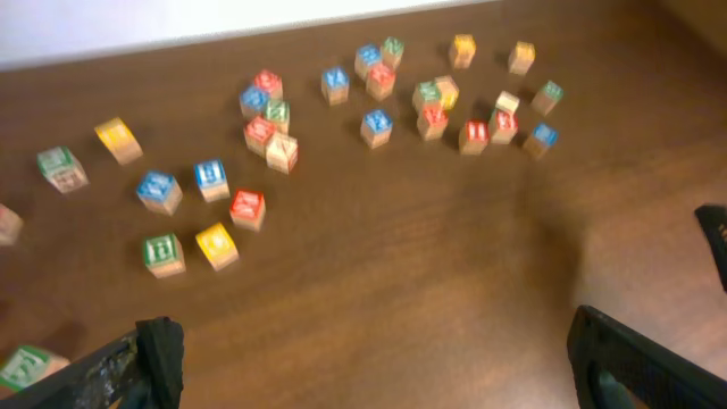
Whats the length of the blue-printed cube located at (210, 176)
[inches] Number only.
=> 1.8
What's the straight distance from the blue-printed cube located at (210, 176) over to the red-printed block located at (248, 203) in inches? Number only.
=> 2.3
I'm wondering whether the blue-printed cube located at (210, 176) is less wide than 3 inches. (yes/no)
=> yes
Find the depth of the red-printed block located at (248, 203). [inches] Number only.
=> 16.4
Let me know the depth of the blue-printed cube located at (210, 176). [inches] Number only.
=> 16.8
Looking at the picture, what's the actual width of the red-printed block located at (248, 203) in inches? Number only.
=> 1.3
